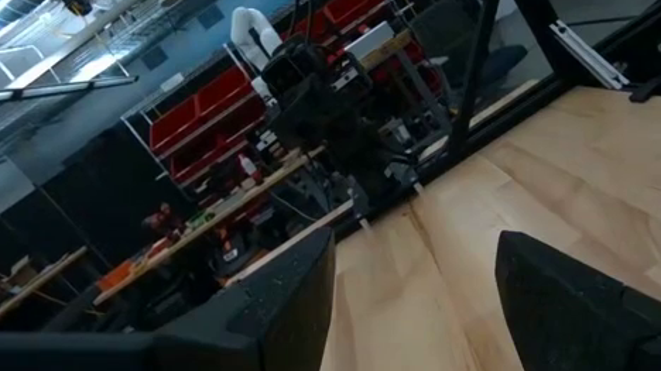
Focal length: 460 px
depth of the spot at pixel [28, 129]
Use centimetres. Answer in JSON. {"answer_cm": 506}
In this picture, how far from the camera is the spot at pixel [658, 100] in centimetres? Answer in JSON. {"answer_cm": 49}
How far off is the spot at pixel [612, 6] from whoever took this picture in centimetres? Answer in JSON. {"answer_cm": 328}
